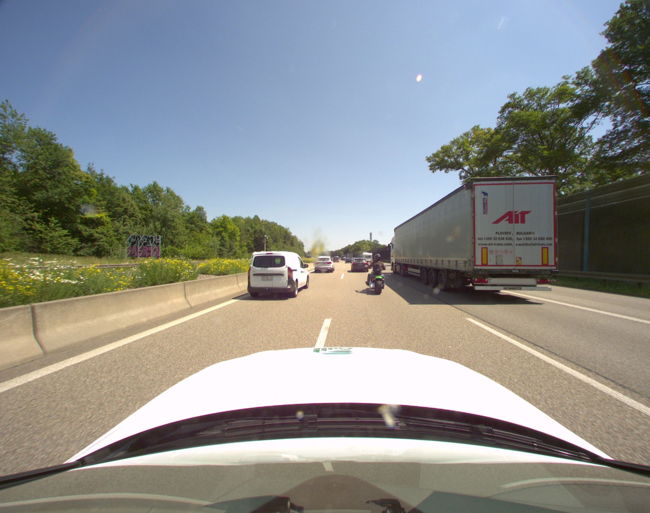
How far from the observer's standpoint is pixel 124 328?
17.1 feet

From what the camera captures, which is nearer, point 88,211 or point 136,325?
point 136,325

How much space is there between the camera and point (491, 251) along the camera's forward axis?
24.4 feet

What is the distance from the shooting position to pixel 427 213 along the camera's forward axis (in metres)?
12.5

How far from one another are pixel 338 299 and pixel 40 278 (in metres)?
7.13

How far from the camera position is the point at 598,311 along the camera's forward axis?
6529 millimetres

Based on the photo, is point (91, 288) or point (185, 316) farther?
point (185, 316)

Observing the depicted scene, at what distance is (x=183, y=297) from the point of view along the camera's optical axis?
7.31m

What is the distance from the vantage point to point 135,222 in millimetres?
43714

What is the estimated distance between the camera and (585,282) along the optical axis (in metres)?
11.7

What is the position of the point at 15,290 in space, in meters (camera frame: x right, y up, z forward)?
(-5.26, -0.59, 4.08)

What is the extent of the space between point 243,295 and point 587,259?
697 inches

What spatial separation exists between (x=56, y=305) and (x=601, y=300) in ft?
47.3

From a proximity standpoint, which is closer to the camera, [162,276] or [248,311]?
[248,311]

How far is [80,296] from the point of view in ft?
17.7

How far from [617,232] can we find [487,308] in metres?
10.4

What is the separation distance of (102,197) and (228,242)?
29.5 meters

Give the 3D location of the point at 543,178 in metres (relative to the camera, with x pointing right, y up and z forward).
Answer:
(6.47, 2.28, 7.36)

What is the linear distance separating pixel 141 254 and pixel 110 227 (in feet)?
35.3

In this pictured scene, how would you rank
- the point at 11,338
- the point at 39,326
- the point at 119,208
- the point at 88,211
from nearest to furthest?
1. the point at 11,338
2. the point at 39,326
3. the point at 88,211
4. the point at 119,208

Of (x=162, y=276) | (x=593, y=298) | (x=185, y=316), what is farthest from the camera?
(x=593, y=298)

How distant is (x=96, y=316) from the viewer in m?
4.83

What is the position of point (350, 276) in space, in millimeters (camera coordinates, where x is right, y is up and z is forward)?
(1699, -1701, 19443)
